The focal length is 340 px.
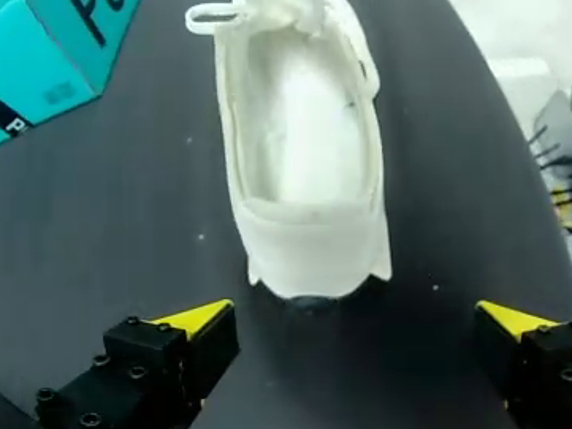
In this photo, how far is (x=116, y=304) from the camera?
9.37 inches

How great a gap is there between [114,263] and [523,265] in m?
0.313

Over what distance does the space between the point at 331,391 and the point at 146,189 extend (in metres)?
0.208

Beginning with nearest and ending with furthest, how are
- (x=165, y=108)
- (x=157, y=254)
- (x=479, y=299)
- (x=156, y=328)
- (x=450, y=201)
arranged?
(x=156, y=328), (x=479, y=299), (x=450, y=201), (x=157, y=254), (x=165, y=108)

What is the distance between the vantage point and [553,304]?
0.583ft

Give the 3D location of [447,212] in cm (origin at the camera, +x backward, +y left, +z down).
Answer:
(-21.6, -11.2, 0.0)

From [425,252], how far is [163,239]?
0.191m

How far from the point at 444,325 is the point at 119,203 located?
0.269m

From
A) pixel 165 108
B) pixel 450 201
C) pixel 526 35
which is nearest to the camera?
pixel 450 201

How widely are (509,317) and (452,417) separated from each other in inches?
5.70

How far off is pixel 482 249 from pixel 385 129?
117mm

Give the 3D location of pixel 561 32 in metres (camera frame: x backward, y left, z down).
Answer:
(-1.125, -1.425, -0.964)

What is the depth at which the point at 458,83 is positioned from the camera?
0.814 ft

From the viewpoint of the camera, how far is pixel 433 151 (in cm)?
23.2

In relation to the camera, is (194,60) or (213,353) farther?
(194,60)

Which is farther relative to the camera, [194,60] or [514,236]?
[194,60]

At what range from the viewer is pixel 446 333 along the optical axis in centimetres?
19.1

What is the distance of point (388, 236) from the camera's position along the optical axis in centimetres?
21.8

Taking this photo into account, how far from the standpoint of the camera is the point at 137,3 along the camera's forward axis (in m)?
0.369

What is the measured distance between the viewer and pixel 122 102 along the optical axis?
0.307 metres

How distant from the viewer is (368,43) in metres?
0.276

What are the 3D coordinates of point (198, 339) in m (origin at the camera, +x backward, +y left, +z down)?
(-0.089, 0.026, 0.035)

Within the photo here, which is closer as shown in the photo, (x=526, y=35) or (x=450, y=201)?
(x=450, y=201)
